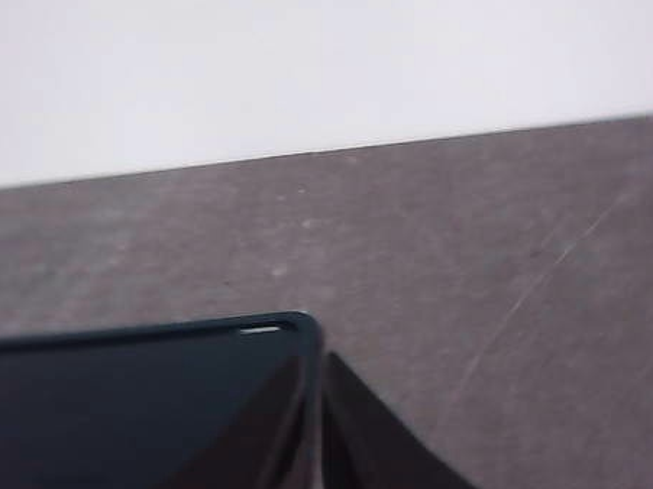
Depth comparison between point column 466, row 54 and point column 157, row 232: which is farther? Format: JSON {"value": "point column 466, row 54"}
What's the range from the camera to point column 232, row 18? Use centimeters. Format: JSON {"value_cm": 68.2}
Could you check if point column 16, row 469 is closer to the camera than 20 cm? Format: JSON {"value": false}
How far away does point column 32, row 119 sit from the point where this was shot? Use centimeters. Format: JSON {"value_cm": 73.8}
Identify the one closer to the camera: point column 306, row 345 or point column 517, row 239. Format: JSON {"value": "point column 306, row 345"}
What is the true 3D distance from point column 466, row 54 to point column 517, row 239? Use centimeters. Format: JSON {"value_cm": 27.9}
Q: distance between point column 32, row 119 and point column 157, row 232? Use centimeters. Format: JSON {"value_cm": 26.4}
